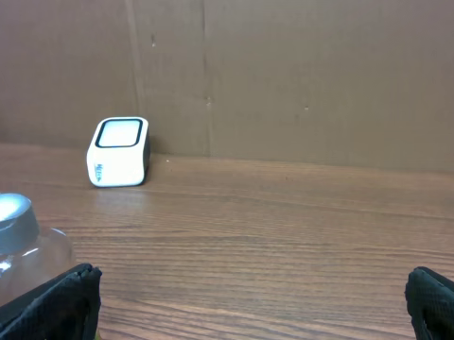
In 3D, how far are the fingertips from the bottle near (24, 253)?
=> About 16.3 cm from the bottle near (24, 253).
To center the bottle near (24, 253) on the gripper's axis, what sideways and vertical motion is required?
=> It's 13.9 cm to the left and 4.9 cm down.
